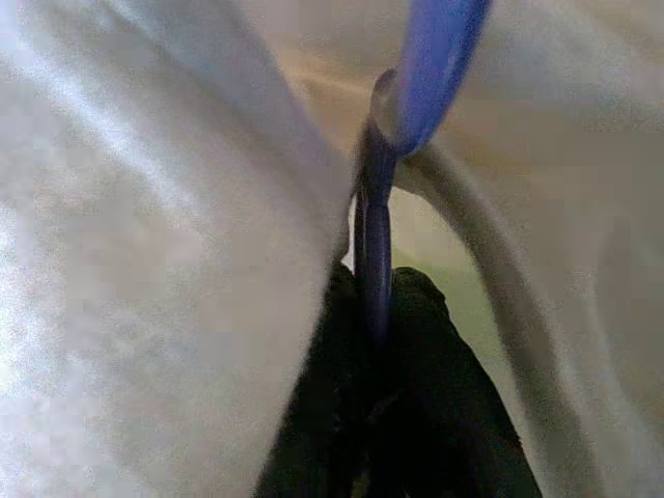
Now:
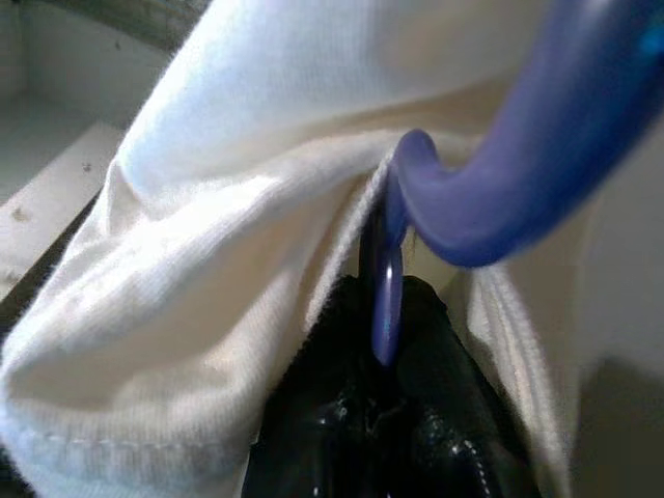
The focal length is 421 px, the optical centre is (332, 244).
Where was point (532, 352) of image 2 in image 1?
moved
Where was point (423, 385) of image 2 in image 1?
moved
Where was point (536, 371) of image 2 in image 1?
moved
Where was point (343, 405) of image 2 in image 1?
moved
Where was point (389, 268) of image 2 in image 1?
moved
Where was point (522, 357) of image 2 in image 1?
moved
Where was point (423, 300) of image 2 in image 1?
on the gripper
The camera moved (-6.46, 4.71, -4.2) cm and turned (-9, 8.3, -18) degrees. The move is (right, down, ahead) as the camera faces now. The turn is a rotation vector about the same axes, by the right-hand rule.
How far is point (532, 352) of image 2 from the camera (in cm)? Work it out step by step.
Match in image 1: it moved, so can't triangulate
Depth by eye ≈ 6.7 cm
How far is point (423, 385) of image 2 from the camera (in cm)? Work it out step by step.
Match in image 1: it moved, so can't triangulate
Depth by eye ≈ 6.0 cm
